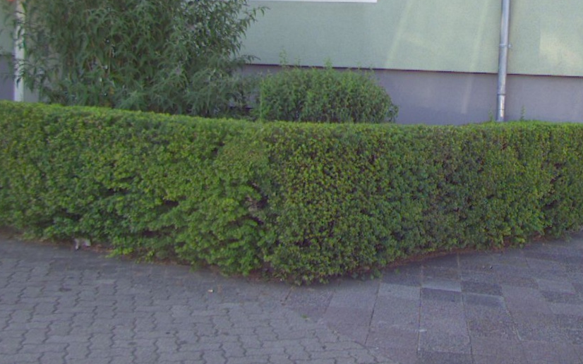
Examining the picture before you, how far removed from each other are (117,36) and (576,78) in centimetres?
479

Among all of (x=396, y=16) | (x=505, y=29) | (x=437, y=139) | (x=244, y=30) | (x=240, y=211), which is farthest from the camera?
(x=244, y=30)

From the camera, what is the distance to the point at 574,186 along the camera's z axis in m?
6.68

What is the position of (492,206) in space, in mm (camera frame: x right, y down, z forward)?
(1765, 207, 6023)

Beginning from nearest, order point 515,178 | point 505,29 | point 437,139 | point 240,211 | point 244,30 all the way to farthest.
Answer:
point 240,211, point 437,139, point 515,178, point 505,29, point 244,30

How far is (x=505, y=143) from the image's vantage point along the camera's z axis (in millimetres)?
6236

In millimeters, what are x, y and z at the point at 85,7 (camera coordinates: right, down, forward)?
(-1758, -1454, 6161)

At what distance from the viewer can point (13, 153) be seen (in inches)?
224

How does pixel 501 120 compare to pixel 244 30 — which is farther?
pixel 244 30

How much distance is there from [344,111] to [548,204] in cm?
226

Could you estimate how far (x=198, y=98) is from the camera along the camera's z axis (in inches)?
240

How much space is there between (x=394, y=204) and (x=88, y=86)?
2914 millimetres

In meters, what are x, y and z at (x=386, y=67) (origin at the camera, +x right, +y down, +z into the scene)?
(1.13, -1.30, 8.16)

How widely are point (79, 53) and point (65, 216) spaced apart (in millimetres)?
1655

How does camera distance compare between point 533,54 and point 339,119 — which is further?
point 533,54

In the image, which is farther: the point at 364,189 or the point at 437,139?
the point at 437,139

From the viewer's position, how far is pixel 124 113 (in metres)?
5.28

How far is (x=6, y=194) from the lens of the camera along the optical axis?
18.9ft

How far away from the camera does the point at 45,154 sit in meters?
5.50

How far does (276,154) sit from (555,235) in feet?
11.4

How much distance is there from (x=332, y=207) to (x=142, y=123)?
4.96ft

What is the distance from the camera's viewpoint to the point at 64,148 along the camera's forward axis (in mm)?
5428

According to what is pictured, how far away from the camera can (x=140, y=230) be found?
5.48m
